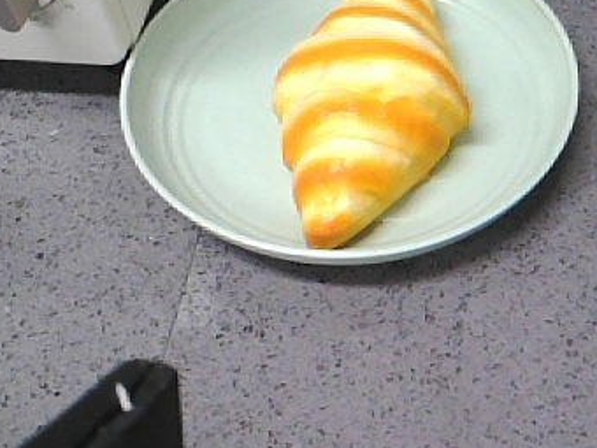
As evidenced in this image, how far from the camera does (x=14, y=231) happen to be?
1.232ft

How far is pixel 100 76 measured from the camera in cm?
42.6

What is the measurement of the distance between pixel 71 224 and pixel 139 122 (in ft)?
0.167

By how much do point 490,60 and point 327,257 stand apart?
14.4 centimetres

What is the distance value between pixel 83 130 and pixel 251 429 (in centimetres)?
16.9

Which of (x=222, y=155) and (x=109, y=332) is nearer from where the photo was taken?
(x=109, y=332)

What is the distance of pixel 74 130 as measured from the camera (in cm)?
40.6

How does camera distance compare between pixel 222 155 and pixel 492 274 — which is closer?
pixel 492 274

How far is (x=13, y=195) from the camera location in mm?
387

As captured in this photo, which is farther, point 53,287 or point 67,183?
point 67,183

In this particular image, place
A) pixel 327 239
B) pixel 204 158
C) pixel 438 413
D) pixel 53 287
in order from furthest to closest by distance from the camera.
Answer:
1. pixel 204 158
2. pixel 53 287
3. pixel 327 239
4. pixel 438 413

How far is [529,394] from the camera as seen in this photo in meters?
0.304

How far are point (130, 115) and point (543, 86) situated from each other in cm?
17.8

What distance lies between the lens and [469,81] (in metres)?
0.392

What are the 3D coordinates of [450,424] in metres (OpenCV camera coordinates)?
(0.053, 0.070, 0.302)

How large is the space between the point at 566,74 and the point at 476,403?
0.484ft

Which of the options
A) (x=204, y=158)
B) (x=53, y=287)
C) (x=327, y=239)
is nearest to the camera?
(x=327, y=239)

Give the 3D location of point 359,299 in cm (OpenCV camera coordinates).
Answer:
(2.4, 2.9, 33.6)

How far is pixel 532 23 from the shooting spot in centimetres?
38.7

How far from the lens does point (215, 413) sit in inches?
12.45

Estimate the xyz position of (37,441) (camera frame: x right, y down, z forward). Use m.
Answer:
(-0.027, 0.022, 0.095)

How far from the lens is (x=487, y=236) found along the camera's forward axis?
34.6 centimetres

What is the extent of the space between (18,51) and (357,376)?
8.14 inches
